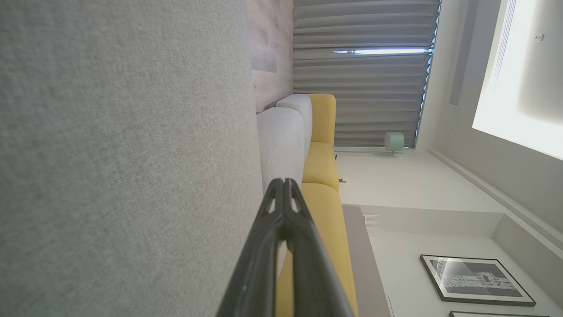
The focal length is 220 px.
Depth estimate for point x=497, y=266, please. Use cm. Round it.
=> 158
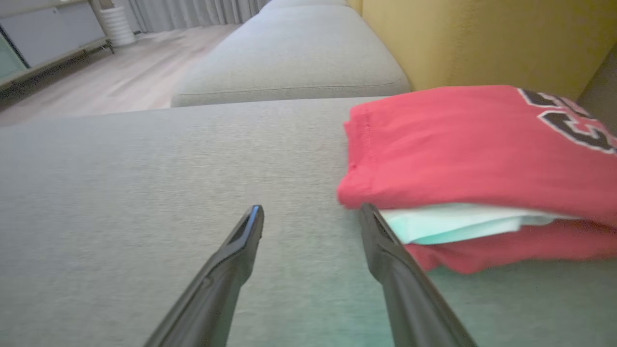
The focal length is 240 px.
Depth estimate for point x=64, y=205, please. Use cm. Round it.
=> 20
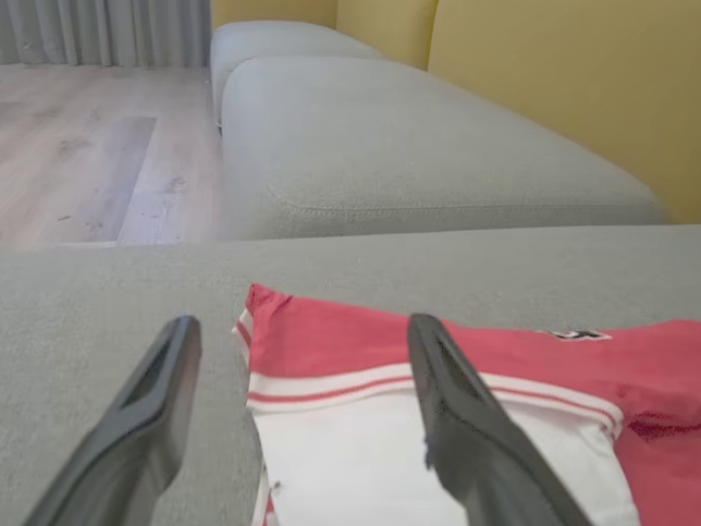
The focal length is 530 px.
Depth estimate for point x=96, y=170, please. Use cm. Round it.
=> 160
